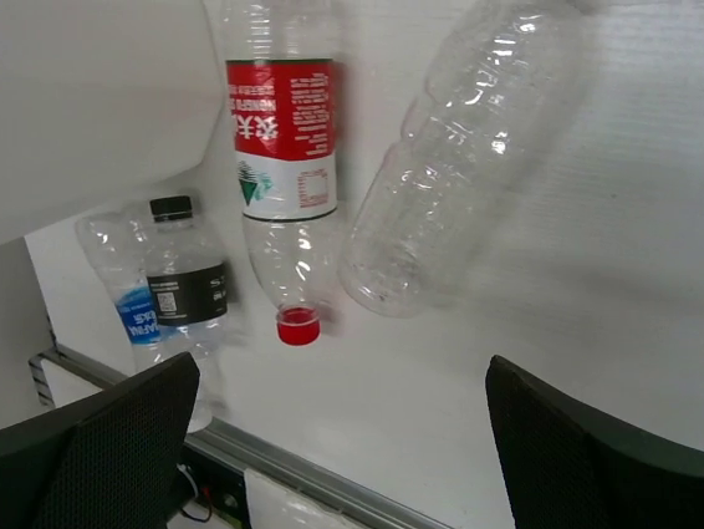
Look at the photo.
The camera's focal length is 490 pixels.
does the gripper's pointing line pass within 4 centimetres of the bottle at (486,112) -> No.
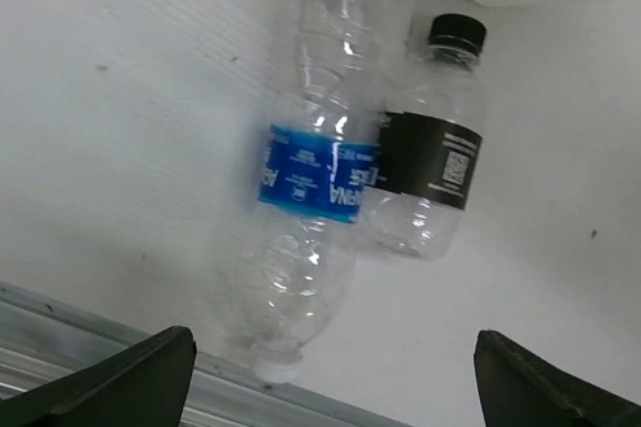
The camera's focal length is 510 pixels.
does the gripper's pointing line pass within 3.6 centimetres of the black label -> No.
